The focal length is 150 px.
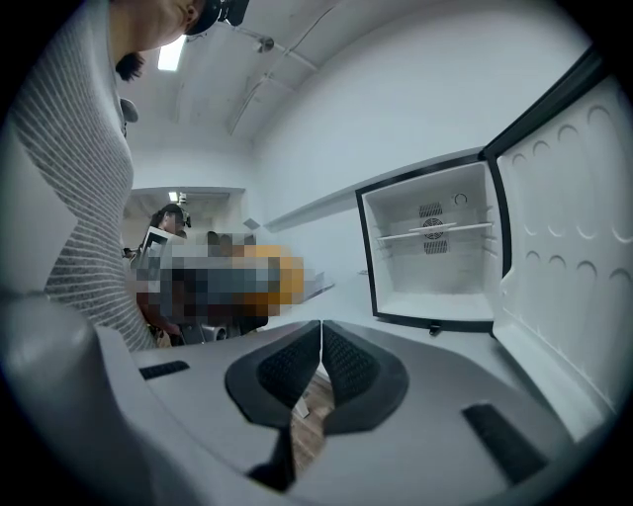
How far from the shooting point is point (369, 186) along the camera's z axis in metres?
0.46

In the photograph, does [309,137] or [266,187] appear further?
[266,187]

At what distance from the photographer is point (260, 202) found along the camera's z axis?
2.21m

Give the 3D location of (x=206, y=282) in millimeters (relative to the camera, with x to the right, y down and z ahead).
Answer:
(-101, 29, 113)

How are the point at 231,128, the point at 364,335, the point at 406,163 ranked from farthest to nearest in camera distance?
the point at 231,128 > the point at 406,163 > the point at 364,335

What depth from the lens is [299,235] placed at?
1.78m

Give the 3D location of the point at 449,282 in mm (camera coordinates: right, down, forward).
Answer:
(507, 129, 475)

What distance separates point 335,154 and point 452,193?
3.442ft

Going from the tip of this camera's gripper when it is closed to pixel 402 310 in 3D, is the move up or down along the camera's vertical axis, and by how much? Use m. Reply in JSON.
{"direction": "down", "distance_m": 0.158}

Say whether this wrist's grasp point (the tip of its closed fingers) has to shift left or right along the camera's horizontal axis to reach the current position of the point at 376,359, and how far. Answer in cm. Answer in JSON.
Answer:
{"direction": "right", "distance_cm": 3.3}

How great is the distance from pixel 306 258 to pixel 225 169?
6.061 feet

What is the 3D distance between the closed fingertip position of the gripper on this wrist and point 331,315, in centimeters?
59.4

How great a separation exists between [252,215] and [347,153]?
1672mm

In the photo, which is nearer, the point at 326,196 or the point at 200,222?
the point at 326,196

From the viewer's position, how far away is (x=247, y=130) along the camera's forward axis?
199.5cm

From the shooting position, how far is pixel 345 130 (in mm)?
1080

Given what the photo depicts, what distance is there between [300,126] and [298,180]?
0.65m

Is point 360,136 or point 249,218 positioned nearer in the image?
point 360,136

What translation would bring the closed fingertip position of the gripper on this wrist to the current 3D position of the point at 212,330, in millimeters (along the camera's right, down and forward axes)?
(-106, 32, 19)

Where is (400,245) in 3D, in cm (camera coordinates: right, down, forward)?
(34.6, -1.6, 60.5)

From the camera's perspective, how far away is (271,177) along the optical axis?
75.67 inches

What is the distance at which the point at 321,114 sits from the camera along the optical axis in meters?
1.20

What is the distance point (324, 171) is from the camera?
130.4 centimetres

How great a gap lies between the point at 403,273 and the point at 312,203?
1135 millimetres

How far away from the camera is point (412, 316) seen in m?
0.41

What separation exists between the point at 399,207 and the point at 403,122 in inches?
29.79

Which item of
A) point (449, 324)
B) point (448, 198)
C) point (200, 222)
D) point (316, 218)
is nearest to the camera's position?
point (449, 324)
